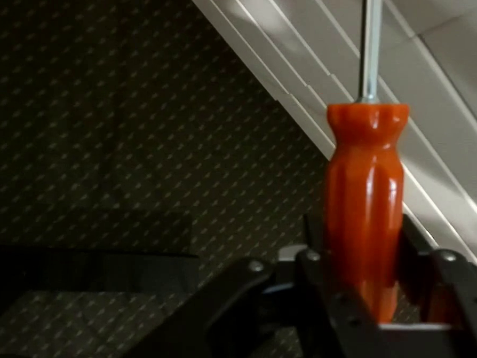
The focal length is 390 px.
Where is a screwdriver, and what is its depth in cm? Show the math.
Pixel: (363, 182)
Endpoints: (331, 158), (400, 162)
Span in pixels = √((400 - 331)² + (162 - 158)²) = 69 px
True span ≈ 2.4 cm
Distance from the camera = focal length · true span / span in pixels = 390 · 2.4 / 69 = 13.6 cm
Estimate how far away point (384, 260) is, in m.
0.14
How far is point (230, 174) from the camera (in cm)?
82.1
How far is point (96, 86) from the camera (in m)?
0.73
